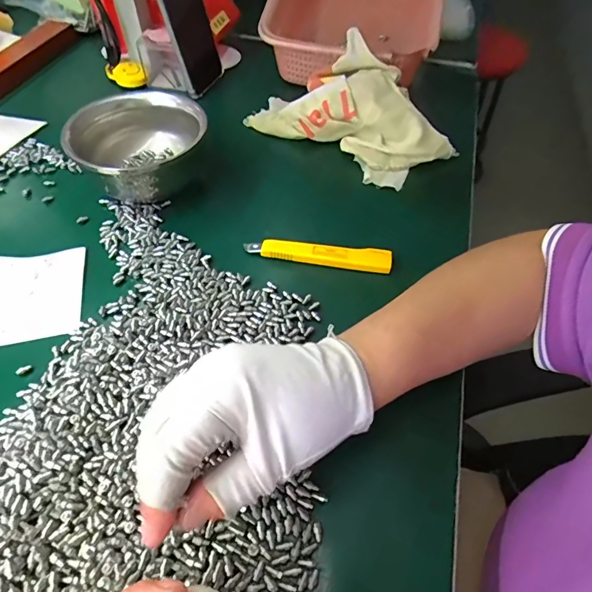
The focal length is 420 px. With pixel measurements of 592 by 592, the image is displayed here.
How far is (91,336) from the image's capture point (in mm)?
318

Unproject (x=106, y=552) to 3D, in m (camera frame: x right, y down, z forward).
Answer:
(-0.103, 0.140, 0.228)

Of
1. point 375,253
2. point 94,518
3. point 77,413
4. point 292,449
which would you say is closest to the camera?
point 292,449

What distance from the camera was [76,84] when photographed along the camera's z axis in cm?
59.2

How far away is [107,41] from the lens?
53.2 cm

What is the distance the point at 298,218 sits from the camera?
0.569m

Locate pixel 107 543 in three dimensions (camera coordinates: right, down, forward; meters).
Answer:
(-0.104, 0.137, 0.232)

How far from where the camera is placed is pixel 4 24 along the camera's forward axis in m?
0.585

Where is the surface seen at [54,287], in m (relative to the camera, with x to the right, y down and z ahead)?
(-0.202, -0.007, 0.350)

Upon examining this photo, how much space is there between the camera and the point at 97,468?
260mm

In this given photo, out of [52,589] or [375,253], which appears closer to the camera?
[52,589]

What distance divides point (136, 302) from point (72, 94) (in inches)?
16.22

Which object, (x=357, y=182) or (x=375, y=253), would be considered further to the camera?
(x=357, y=182)

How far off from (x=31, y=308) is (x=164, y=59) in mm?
415

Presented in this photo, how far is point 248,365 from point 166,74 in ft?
1.742

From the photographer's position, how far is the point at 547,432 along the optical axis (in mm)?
605

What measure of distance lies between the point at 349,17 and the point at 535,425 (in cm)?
66.6

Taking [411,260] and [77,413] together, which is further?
[411,260]

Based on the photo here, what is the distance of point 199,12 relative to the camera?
51.2 cm

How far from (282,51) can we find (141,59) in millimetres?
183

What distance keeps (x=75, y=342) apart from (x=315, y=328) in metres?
0.182

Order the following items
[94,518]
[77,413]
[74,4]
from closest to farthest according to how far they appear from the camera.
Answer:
[94,518]
[77,413]
[74,4]

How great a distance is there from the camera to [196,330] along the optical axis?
1.060ft
